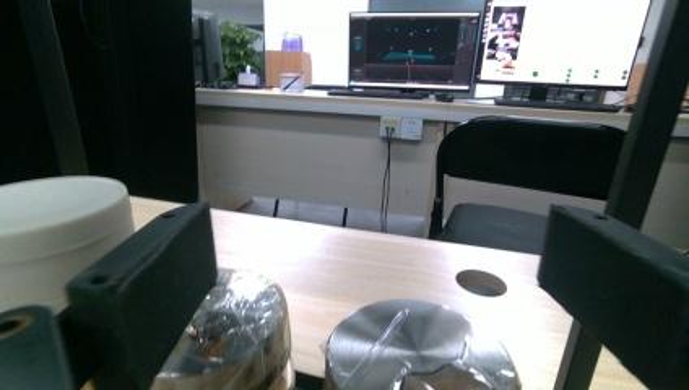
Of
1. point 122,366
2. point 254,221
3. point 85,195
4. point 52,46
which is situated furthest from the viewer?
point 254,221

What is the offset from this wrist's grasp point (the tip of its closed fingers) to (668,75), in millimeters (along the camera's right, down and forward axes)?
(124, -56, 32)

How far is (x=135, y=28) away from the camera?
49.24 inches

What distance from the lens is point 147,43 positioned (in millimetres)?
1256

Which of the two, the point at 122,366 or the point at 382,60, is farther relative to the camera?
the point at 382,60

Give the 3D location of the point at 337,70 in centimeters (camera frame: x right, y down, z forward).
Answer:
(-6.3, -124.2, 354.4)

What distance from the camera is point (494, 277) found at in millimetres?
366

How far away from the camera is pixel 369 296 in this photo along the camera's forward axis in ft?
1.075

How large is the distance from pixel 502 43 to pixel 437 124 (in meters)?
0.489

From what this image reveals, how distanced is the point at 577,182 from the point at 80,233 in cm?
88.2

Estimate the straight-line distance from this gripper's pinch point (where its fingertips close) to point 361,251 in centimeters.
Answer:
30.7

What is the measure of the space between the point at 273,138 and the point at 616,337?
5.265 ft

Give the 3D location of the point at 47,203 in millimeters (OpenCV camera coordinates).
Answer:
(-88, 3, 105)

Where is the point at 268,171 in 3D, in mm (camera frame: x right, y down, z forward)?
(-348, -111, 1664)

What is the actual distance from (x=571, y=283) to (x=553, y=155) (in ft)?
2.573

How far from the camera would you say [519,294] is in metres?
0.338

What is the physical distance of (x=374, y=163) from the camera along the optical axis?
152.5 centimetres

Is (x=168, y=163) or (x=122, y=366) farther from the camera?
(x=168, y=163)

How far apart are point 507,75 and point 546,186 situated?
0.926 m

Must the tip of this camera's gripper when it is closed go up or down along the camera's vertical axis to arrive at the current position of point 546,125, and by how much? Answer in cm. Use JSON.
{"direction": "up", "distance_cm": 15.0}

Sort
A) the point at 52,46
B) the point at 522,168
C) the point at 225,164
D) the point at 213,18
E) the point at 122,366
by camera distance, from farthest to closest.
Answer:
the point at 213,18
the point at 225,164
the point at 522,168
the point at 52,46
the point at 122,366

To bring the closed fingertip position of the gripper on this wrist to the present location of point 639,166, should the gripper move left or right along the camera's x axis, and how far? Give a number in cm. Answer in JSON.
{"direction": "right", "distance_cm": 12.2}

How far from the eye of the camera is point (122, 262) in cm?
6.3

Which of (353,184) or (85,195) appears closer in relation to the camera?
(85,195)

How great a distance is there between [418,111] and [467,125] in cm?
62.2

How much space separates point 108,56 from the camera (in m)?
1.246

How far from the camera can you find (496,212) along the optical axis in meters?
1.114
